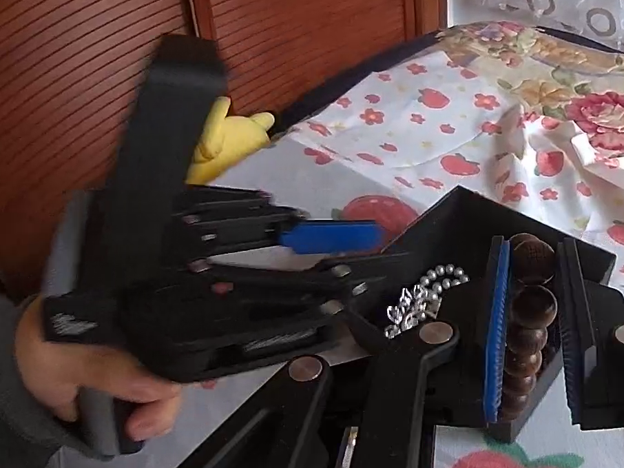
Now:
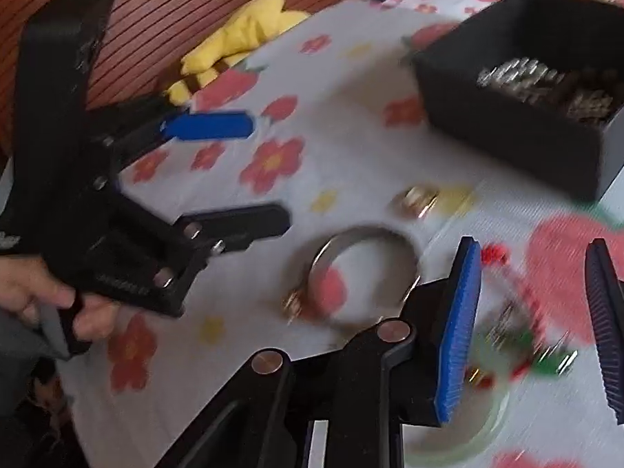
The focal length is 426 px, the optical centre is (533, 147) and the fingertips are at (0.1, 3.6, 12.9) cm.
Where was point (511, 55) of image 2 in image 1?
[439, 259]
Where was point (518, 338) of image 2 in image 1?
out of view
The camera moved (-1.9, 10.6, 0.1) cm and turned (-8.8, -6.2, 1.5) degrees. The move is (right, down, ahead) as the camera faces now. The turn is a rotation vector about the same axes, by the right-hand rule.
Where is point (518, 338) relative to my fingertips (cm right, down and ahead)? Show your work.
In image 1: out of view, so can't triangulate
Depth by eye ≈ 16.9 cm
Right of the camera ≈ -0.6 cm
Down from the camera ≈ 8.2 cm
From the fingertips = (right, down, depth) − fingertips = (-0.6, 8.2, 16.9) − (0.1, 3.6, 12.9) = (-0.7, 4.6, 4.0) cm
Is that point where the fingertips would close? no
